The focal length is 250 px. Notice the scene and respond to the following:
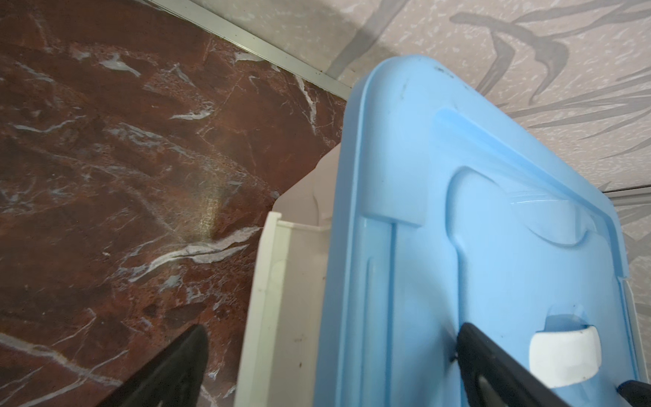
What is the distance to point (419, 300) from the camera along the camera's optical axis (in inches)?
3.51

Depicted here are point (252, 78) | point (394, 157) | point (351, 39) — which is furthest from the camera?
point (351, 39)

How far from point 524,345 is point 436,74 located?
0.13 meters

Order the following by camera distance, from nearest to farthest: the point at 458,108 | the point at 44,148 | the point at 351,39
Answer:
the point at 458,108
the point at 44,148
the point at 351,39

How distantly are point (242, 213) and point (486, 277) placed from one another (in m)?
0.19

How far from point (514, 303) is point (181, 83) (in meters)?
0.28

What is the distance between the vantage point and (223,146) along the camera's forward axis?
0.23 m

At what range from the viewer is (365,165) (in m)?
0.09

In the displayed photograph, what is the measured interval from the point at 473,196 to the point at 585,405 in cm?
14.1

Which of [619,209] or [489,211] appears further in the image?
[619,209]

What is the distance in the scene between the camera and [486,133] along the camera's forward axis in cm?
12.2

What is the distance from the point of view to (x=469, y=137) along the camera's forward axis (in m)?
0.12

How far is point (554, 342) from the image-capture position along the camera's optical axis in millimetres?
134

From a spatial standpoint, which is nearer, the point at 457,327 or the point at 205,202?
the point at 457,327

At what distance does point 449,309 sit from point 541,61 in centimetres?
34.7

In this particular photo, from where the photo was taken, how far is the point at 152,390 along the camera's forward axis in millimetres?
71

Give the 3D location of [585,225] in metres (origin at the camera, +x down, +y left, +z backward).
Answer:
(0.015, -0.194, -0.182)

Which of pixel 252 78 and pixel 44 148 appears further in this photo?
pixel 252 78

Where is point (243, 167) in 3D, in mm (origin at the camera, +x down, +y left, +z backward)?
(-32, 78, -240)

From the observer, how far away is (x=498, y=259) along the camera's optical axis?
0.12m

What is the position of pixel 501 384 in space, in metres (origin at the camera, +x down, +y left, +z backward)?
(0.047, -0.049, -0.069)

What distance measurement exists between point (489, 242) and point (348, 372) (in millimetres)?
88

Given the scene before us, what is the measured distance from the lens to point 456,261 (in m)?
0.11
